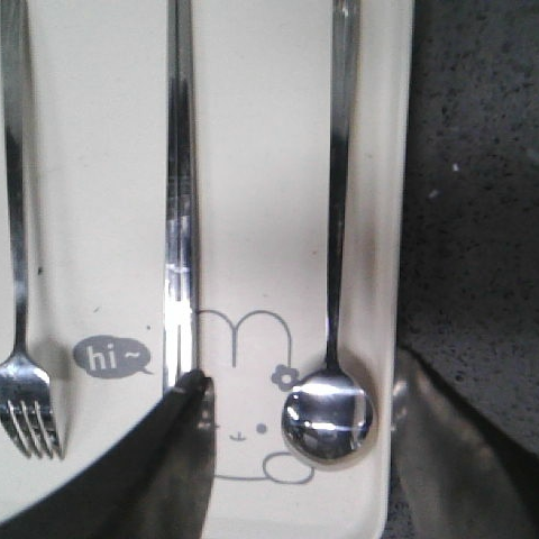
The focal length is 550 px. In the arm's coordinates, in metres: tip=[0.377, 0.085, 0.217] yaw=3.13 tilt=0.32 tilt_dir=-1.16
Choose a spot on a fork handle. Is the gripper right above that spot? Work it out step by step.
Fork handle: pixel (11, 109)
Where the gripper would land: (343, 320)
Gap right in the image ≈ -0.126 m
Gap up in the image ≈ 0.085 m
Image right, in the arm's axes = (cos(yaw), sin(yaw)) = (cos(3.13), sin(3.13)) = (-1.000, 0.012)
Image up, in the arm's axes = (-sin(yaw), cos(yaw)) = (-0.012, -1.000)
Move = gap right · image right + gap up · image up = -0.126 · (-1.000, 0.012) + 0.085 · (-0.012, -1.000) = (0.125, -0.087) m
Target = tip + move = (0.377, 0.085) + (0.125, -0.087) = (0.502, -0.002) m
Distance to move = √(0.125² + (-0.087)²) = 0.152 m
Lined up (within 0.02 m)? 0.152 ≥ 0.02, so no
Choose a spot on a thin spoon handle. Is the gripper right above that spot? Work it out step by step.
Thin spoon handle: pixel (348, 64)
Where the gripper would land: (343, 320)
Gap right in the image ≈ 0.004 m
Gap up in the image ≈ 0.096 m
Image right, in the arm's axes = (cos(yaw), sin(yaw)) = (cos(3.13), sin(3.13)) = (-1.000, 0.012)
Image up, in the arm's axes = (-sin(yaw), cos(yaw)) = (-0.012, -1.000)
Move = gap right · image right + gap up · image up = 0.004 · (-1.000, 0.012) + 0.096 · (-0.012, -1.000) = (-0.005, -0.096) m
Target = tip + move = (0.377, 0.085) + (-0.005, -0.096) = (0.372, -0.011) m
Distance to move = √((-0.005)² + (-0.096)²) = 0.096 m
Lined up (within 0.02 m)? 0.096 ≥ 0.02, so no
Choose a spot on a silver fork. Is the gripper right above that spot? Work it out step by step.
Silver fork: pixel (19, 382)
Where the gripper would land: (343, 320)
Gap right in the image ≈ -0.123 m
Gap up in the image ≈ -0.020 m
Image right, in the arm's axes = (cos(yaw), sin(yaw)) = (cos(3.13), sin(3.13)) = (-1.000, 0.012)
Image up, in the arm's axes = (-sin(yaw), cos(yaw)) = (-0.012, -1.000)
Move = gap right · image right + gap up · image up = -0.123 · (-1.000, 0.012) + (-0.020) · (-0.012, -1.000) = (0.123, 0.019) m
Target = tip + move = (0.377, 0.085) + (0.123, 0.019) = (0.500, 0.104) m
Distance to move = √(0.123² + 0.019²) = 0.124 m
Lined up (within 0.02 m)? 0.124 ≥ 0.02, so no
